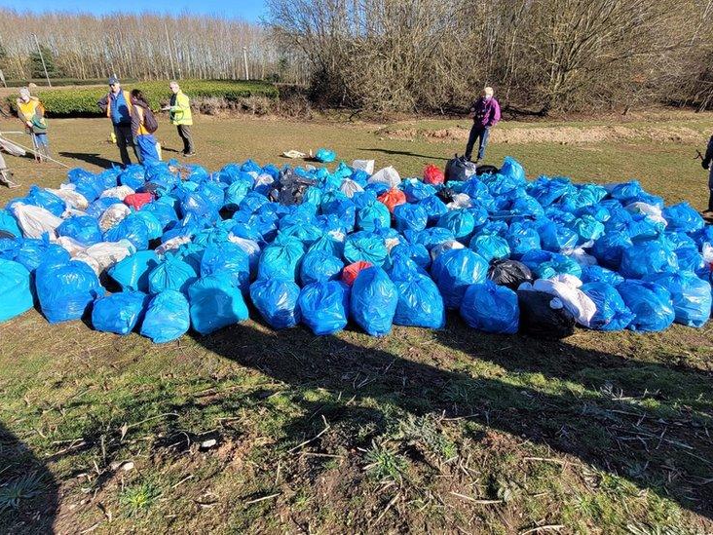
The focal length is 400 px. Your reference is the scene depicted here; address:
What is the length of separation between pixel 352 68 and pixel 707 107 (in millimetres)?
17418

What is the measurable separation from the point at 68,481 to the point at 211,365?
1.32 m

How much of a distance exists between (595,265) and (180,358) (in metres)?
4.12

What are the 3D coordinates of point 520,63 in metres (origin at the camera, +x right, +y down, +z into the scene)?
(7.77, -9.73, 19.83)

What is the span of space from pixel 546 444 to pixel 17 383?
3391 mm

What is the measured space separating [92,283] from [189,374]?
4.89 feet

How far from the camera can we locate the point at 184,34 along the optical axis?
3955 cm

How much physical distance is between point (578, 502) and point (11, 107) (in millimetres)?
24507

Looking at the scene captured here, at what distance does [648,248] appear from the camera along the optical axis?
4.18 meters

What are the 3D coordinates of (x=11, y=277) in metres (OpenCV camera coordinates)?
(-3.10, 0.09, 3.43)

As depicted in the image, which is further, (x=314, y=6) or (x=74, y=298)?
(x=314, y=6)

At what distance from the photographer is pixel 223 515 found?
1.63 meters

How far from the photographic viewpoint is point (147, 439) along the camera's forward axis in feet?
6.74

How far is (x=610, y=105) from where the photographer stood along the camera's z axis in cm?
1915

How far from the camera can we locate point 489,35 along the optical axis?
20.3 metres

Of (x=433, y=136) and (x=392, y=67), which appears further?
(x=392, y=67)

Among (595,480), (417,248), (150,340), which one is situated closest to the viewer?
(595,480)

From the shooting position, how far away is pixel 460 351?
335cm

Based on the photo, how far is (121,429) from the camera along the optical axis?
219 cm

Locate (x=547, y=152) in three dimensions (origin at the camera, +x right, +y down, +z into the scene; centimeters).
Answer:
(547, -331, 1200)

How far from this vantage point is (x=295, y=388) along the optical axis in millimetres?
2684

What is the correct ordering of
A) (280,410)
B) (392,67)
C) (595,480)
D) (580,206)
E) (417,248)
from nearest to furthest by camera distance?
(595,480), (280,410), (417,248), (580,206), (392,67)
